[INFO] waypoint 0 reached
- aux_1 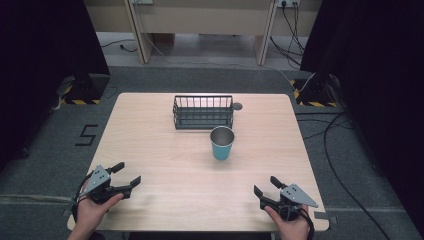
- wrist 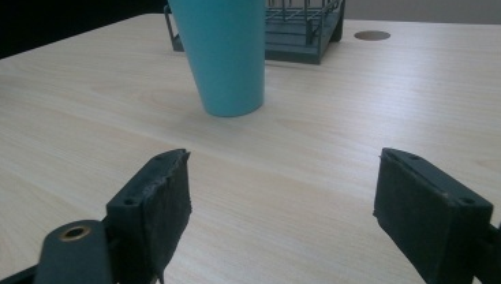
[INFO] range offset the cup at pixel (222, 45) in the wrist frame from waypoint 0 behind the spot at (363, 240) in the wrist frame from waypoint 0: 7.6 cm.
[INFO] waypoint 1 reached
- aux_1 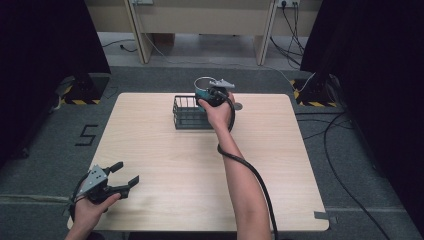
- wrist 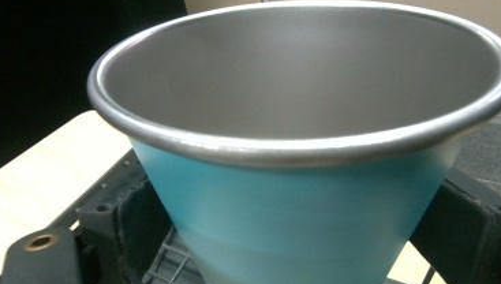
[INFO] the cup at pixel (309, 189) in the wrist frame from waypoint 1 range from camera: 4.2 cm.
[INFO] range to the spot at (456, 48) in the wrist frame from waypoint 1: 6.8 cm.
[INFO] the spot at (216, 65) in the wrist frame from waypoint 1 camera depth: 9.9 cm.
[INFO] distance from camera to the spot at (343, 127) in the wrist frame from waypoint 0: 24.3 cm.
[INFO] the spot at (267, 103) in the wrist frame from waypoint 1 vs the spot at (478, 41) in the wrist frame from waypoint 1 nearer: The spot at (478, 41) in the wrist frame from waypoint 1.
